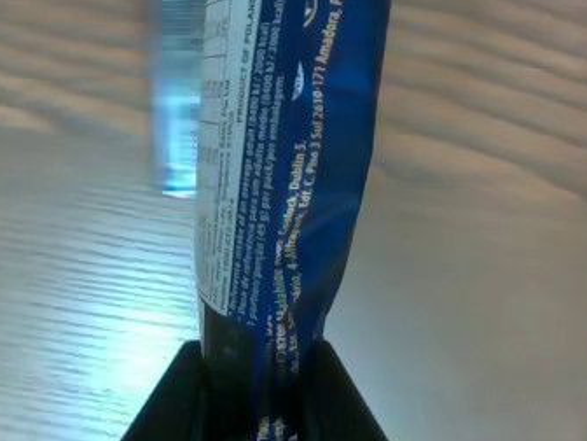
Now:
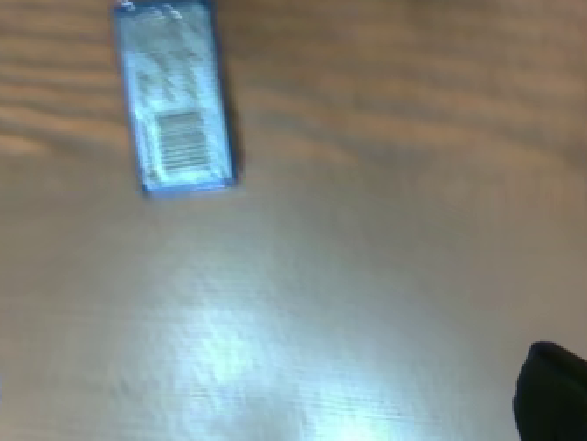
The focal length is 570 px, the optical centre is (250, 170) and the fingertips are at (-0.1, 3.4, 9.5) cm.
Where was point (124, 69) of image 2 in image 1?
[154, 51]
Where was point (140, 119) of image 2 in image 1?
[168, 110]
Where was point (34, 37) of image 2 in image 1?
[47, 1]
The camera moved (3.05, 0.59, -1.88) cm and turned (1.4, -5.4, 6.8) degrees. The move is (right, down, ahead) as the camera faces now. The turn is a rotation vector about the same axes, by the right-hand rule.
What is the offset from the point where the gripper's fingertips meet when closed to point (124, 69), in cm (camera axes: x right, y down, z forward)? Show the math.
Match in image 1: (154, 51)
Lens distortion: small
Corrected for the turn = (154, 51) rotated by (-1.4, 5.4, -6.8) degrees = (196, 76)
Shift in x = 196 - 124 = 72 px
Pixels from centre = 196 - 250 = -54 px
Depth = (focal length * move right - pixels from centre * move ahead) / shift = (570 * 3.05 - (-54) * (-1.88)) / 72 = (1738.5 - 101.52) / 72 = 1636.98 / 72 = 22.7 cm
Right of the camera = (x - centre x) * depth / focal length = (124 - 250) * 22.7 / 570 = -5.0 cm
Down from the camera = (y - centre y) * depth / focal length = (69 - 170) * 22.7 / 570 = -4.0 cm
Offset = (right, down, depth) - fingertips = (-5.0, -4.0, 22.7) - (-0.1, 3.4, 9.5) = (-4.9, -7.4, 13.2) cm
Would closing now pinch that exact spot? no
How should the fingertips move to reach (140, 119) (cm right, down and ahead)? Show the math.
Match in image 1: (168, 110)
Lens distortion: small
Corrected for the turn = (168, 110) rotated by (-1.4, 5.4, -6.8) degrees = (217, 131)
Shift in x = 217 - 140 = 77 px
Pixels from centre = 217 - 250 = -33 px
Depth = (focal length * move right - pixels from centre * move ahead) / shift = (570 * 3.05 - (-33) * (-1.88)) / 77 = (1738.5 - 62.04) / 77 = 1676.46 / 77 = 21.8 cm
Right of the camera = (x - centre x) * depth / focal length = (140 - 250) * 21.8 / 570 = -4.2 cm
Down from the camera = (y - centre y) * depth / focal length = (119 - 170) * 21.8 / 570 = -2.0 cm
Offset = (right, down, depth) - fingertips = (-4.2, -2.0, 21.8) - (-0.1, 3.4, 9.5) = (-4.1, -5.4, 12.3) cm
Would closing now pinch that exact spot? no
